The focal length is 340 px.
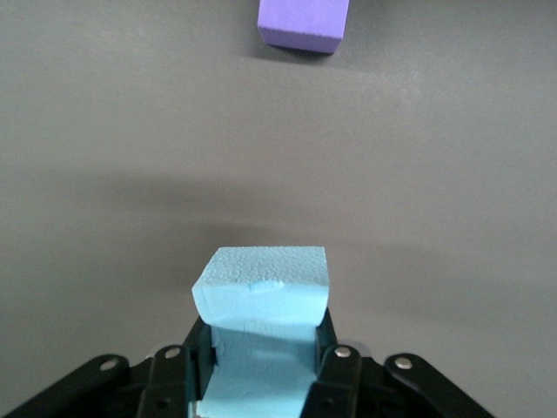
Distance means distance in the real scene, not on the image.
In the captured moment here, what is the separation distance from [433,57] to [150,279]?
347 mm

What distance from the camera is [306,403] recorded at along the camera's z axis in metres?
0.085

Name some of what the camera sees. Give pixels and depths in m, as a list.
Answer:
- purple block [303, 22]: 0.237 m
- blue block [260, 300]: 0.141 m

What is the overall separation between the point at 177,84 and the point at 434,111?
23.4 cm

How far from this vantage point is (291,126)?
12.21 inches

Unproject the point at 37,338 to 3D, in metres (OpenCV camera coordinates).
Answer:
(-0.277, 0.146, 0.380)

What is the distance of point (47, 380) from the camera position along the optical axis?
394mm

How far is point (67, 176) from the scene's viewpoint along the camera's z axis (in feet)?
1.087

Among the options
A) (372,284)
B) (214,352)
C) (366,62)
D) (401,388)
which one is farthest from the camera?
(372,284)

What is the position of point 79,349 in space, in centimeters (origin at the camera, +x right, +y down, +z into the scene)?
(-23.0, 15.9, 38.2)

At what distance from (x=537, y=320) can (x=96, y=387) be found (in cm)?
41.1

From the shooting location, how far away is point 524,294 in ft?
1.118

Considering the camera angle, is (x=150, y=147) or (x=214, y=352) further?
(x=150, y=147)

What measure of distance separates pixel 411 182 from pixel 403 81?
9.1 centimetres

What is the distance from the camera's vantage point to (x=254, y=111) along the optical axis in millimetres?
308

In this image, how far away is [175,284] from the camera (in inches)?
13.99

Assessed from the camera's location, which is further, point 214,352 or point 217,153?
point 217,153

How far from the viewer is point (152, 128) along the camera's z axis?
0.316 meters
